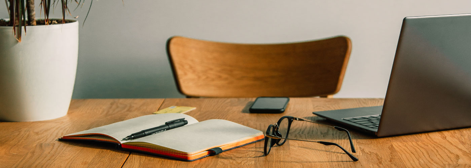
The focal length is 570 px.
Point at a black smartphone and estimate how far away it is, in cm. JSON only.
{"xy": [269, 105], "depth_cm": 103.3}
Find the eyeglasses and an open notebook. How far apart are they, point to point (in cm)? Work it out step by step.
Eyeglasses: pixel (284, 131), depth ≈ 86.9 cm
Open notebook: pixel (176, 137), depth ≈ 79.9 cm
Gap across the image ≈ 15.7 cm
Depth gap = 86.9 - 79.9 = 7.0 cm
Distance = √(gap across the image² + depth gap²) = √(15.7² + 7.0²) = 17.2 cm
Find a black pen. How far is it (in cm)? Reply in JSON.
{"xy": [157, 129], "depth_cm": 84.7}
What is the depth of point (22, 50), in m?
0.90
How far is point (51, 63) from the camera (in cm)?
92.8
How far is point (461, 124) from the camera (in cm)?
86.4
